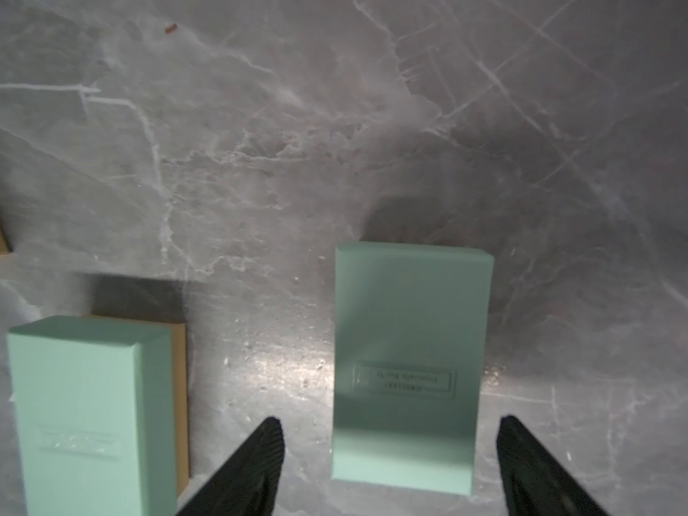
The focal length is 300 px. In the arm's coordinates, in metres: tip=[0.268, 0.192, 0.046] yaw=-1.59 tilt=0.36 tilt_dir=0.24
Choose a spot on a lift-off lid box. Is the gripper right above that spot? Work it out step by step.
Lift-off lid box: at (407, 363)
Going straight down, the gripper lands at: (384, 419)
Gap right in the image: about 0.008 m
Gap up in the image: about 0.019 m
Image right, in the arm's axes = (cos(yaw), sin(yaw)) = (cos(-1.59), sin(-1.59)) = (-0.019, -1.000)
Image up, in the arm's axes = (-sin(yaw), cos(yaw)) = (1.000, -0.019)
Move = gap right * image right + gap up * image up = 0.008 * (-0.019, -1.000) + 0.019 * (1.000, -0.019) = (0.019, -0.008) m
New position = tip + move = (0.268, 0.192) + (0.019, -0.008) = (0.287, 0.184) m
Length of the move = sqrt(0.019^2 + (-0.008)^2) = 0.021 m
Lined up (within 0.02 m)? 0.021 >= 0.02, so no
